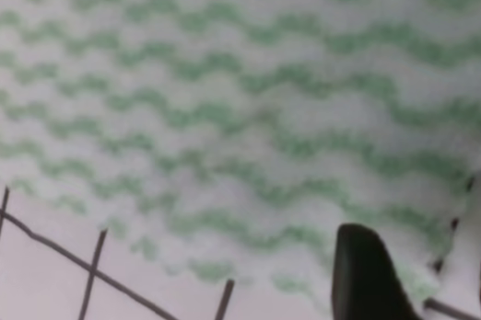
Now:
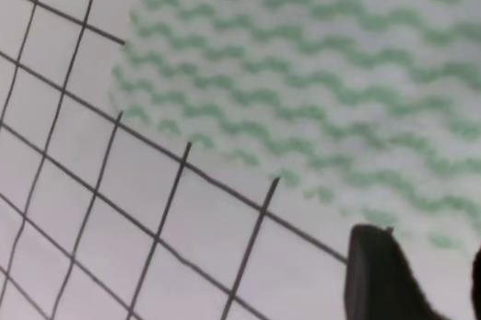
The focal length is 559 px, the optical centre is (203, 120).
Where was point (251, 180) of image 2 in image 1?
[78, 233]
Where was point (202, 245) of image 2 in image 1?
[32, 318]
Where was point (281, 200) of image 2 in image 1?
[113, 255]
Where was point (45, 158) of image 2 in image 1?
out of view
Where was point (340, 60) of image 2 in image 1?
[162, 72]
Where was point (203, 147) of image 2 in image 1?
[24, 194]
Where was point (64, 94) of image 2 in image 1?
out of view
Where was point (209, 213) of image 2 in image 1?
[36, 277]
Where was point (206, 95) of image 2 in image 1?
[20, 126]
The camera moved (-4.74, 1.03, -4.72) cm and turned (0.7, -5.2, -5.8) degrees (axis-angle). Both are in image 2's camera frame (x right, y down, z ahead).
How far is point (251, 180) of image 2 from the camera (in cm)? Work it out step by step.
Match in image 1: (78, 233)
Lens distortion: small
Corrected for the turn = (78, 233) rotated by (-0.7, 5.2, 5.8) degrees = (119, 228)
Shift in x = 119 − 251 = -132 px
Pixels from centre = 119 − 203 = -84 px
Depth = (focal length × move right − pixels from centre × move ahead) / shift = (559 × (-4.74) − (-84) × (-4.72)) / (-132) = (-2649.66 − 396.48) / (-132) = -3046.14 / (-132) = 23.1 cm
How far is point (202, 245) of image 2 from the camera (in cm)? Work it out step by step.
Match in image 1: (32, 318)
Lens distortion: small
Corrected for the turn = (32, 318) rotated by (-0.7, 5.2, 5.8) degrees = (67, 305)
Shift in x = 67 − 202 = -135 px
Pixels from centre = 67 − 203 = -136 px
Depth = (focal length × move right − pixels from centre × move ahead) / shift = (559 × (-4.74) − (-136) × (-4.72)) / (-135) = (-2649.66 − 641.92) / (-135) = -3291.58 / (-135) = 24.4 cm
